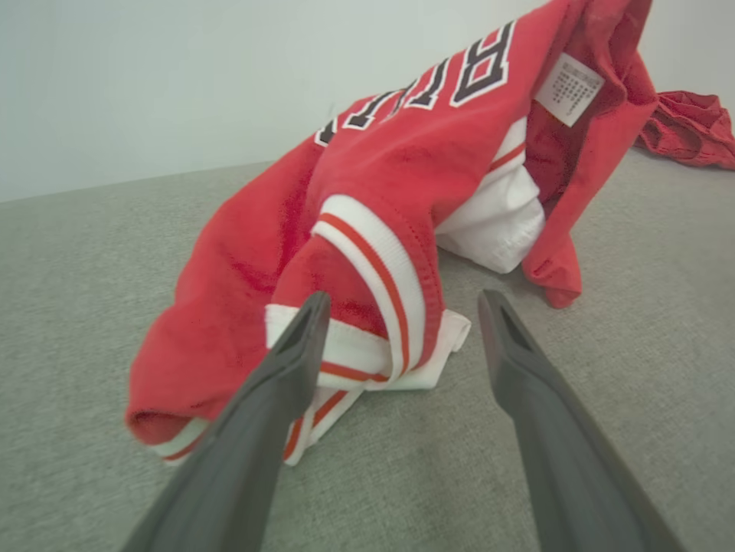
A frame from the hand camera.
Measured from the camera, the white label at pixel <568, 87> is 168 millimeters away.
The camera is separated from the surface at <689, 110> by 360 millimeters.
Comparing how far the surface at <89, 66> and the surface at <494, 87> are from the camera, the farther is the surface at <89, 66>.
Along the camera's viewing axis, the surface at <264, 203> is 170 millimeters out.
